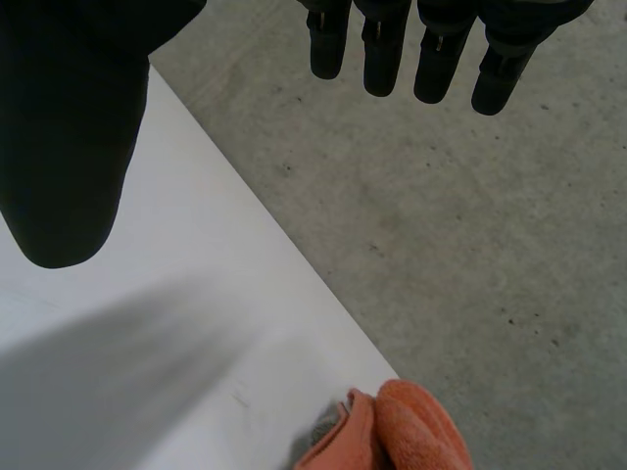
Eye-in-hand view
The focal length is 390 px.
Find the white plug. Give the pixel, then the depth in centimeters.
No white plug in view
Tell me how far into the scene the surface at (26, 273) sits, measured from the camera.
23.2cm
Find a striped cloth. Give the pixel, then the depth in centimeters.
Not in this picture
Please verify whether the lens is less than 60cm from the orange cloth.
Yep
